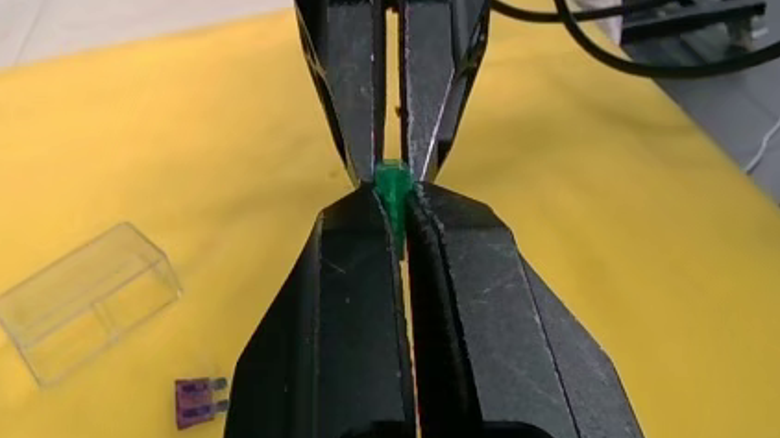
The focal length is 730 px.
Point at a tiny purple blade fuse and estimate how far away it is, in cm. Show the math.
Position in the image: (198, 401)
Edge pixels: (200, 377), (200, 424)
Apparent span = 424 − 377 = 47 px
Real span ≈ 1.6 cm
Depth = focal length × real span ÷ apparent span = 730 × 1.6 ÷ 47 = 24.9 cm
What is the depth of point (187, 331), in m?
0.275
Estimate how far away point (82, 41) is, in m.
0.571
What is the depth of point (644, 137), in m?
0.313
